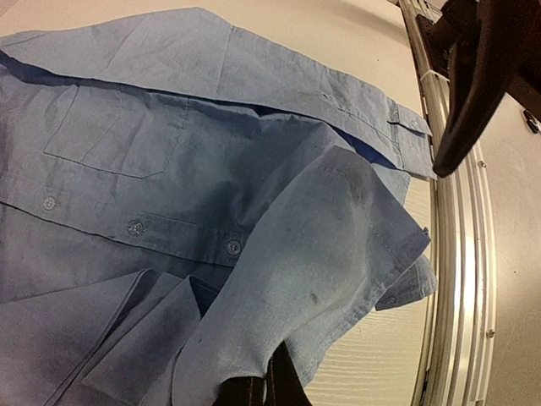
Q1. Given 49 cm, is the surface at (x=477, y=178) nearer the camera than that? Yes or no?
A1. yes

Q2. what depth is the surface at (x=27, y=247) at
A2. 19.4 cm

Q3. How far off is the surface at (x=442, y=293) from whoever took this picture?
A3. 27.0 cm

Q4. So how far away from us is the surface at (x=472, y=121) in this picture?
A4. 8.1 cm

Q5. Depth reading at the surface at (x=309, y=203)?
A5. 10.9 cm

